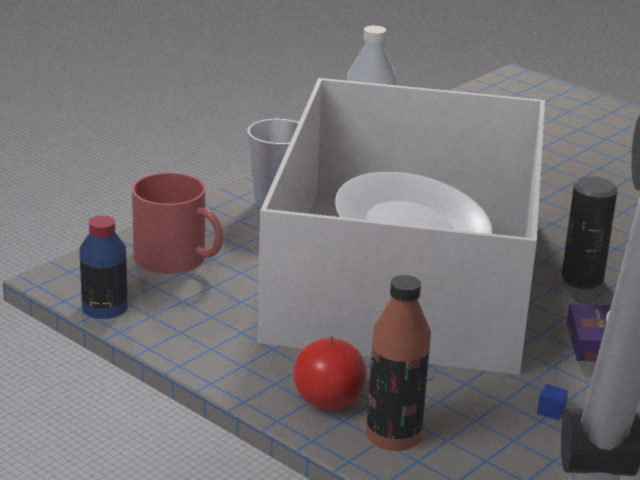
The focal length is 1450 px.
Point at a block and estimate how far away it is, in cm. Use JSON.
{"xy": [552, 402], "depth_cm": 153.9}
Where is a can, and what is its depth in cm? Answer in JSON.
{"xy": [589, 232], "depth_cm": 175.5}
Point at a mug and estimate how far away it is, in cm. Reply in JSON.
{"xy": [171, 226], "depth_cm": 175.8}
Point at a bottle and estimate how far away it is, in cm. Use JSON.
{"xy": [103, 270], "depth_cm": 165.8}
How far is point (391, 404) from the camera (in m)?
1.458
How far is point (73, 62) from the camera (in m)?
4.184
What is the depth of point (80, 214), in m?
3.347
